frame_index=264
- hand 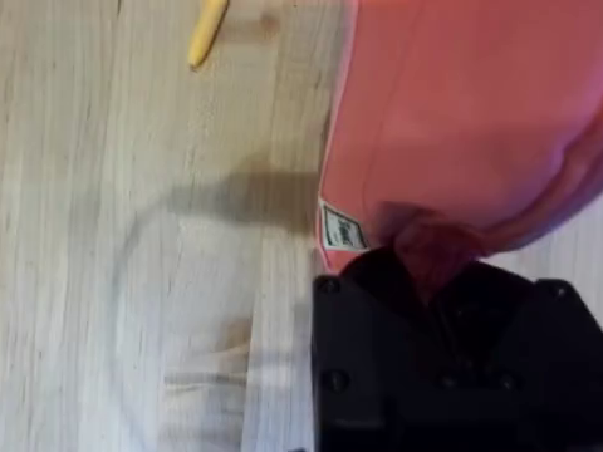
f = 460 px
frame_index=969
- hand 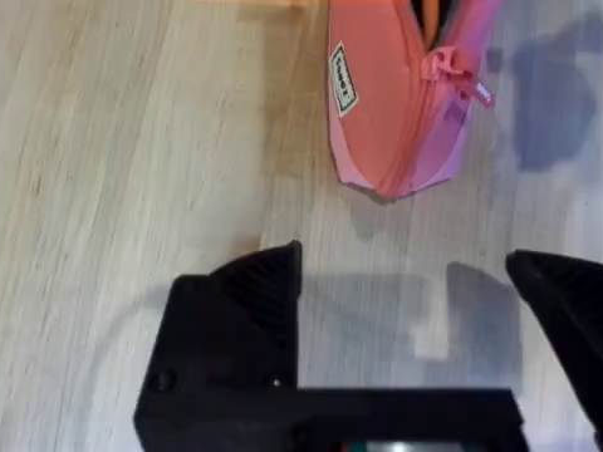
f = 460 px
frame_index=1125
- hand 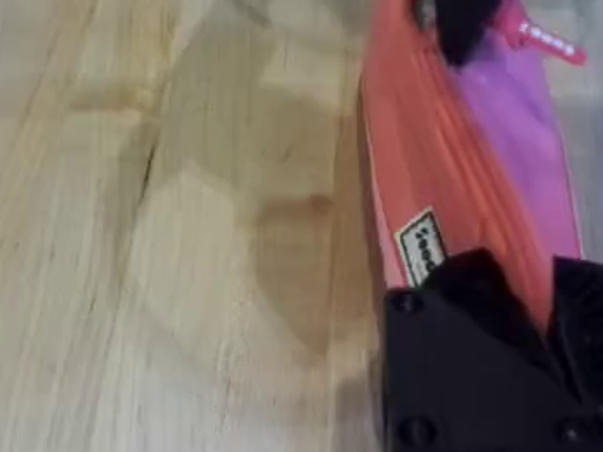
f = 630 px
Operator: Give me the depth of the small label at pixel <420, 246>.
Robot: 21.1 centimetres
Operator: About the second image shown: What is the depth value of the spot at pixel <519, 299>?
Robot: 28.3 centimetres
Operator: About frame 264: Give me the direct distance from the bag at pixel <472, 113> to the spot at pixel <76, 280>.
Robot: 22.1 centimetres
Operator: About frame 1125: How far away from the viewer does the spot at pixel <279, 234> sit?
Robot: 30.3 centimetres
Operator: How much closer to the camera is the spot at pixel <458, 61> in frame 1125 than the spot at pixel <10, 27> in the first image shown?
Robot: 5.4 centimetres
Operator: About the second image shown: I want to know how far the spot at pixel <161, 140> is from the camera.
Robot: 30.0 centimetres
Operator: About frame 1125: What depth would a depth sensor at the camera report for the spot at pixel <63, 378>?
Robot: 27.5 centimetres
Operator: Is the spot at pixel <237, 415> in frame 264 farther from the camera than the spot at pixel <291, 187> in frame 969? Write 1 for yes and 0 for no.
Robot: 0
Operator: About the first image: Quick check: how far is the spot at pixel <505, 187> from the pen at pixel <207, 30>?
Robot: 17.8 centimetres
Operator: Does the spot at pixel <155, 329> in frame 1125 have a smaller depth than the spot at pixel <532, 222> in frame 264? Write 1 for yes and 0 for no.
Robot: 0
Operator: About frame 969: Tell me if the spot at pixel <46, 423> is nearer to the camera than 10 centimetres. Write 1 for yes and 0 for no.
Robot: 0
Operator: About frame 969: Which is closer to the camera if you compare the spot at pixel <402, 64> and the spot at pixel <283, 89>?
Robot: the spot at pixel <402, 64>
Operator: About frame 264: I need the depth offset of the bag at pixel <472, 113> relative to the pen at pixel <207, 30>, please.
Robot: -9.0 centimetres
